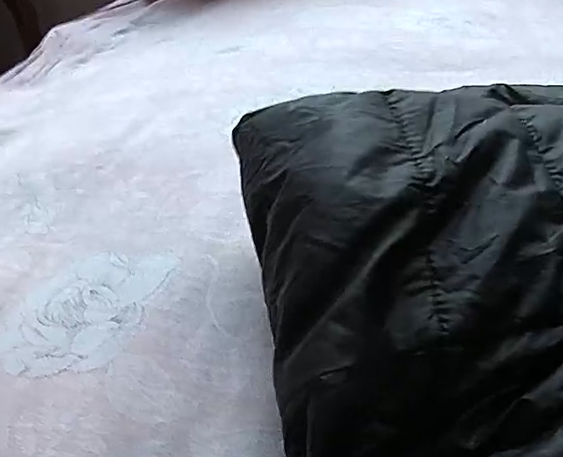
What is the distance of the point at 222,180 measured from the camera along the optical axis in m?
0.23

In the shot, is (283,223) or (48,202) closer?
(283,223)

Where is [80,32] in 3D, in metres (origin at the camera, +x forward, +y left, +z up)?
(0.617, 0.256, 0.275)

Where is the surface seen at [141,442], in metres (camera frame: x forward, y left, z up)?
(0.134, 0.040, -0.060)

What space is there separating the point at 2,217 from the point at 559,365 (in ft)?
0.91

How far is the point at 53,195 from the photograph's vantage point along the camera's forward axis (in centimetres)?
26.6

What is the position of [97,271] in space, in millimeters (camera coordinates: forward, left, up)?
(201, 75, -15)

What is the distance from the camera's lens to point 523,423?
96mm

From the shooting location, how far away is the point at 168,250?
0.663 ft

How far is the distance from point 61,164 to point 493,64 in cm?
27.2

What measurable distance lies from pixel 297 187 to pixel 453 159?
4.1 centimetres

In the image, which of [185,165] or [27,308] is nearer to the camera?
[27,308]

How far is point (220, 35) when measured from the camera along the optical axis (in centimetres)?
43.9

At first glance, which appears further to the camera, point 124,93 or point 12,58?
point 12,58

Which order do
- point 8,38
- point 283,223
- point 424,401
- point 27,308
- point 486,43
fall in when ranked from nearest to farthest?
1. point 424,401
2. point 283,223
3. point 27,308
4. point 486,43
5. point 8,38

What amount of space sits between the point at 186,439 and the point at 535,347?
0.10 metres

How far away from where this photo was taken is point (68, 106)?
38.6cm

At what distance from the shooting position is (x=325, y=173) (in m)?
0.13

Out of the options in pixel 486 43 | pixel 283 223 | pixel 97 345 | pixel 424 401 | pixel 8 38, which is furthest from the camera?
pixel 8 38

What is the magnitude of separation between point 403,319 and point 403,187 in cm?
3.4

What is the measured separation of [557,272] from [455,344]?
3.4 centimetres

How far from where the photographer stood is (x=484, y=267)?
109 millimetres

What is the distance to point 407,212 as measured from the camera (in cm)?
11.8
